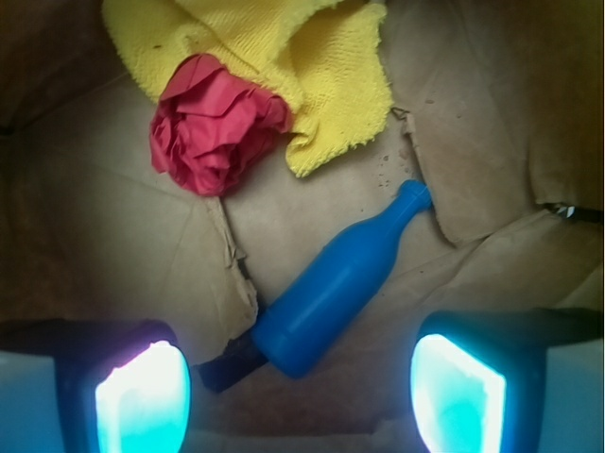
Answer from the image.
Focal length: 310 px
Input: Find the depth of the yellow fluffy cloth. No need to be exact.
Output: 14 cm
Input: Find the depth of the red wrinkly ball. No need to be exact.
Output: 11 cm
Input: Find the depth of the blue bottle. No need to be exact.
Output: 14 cm
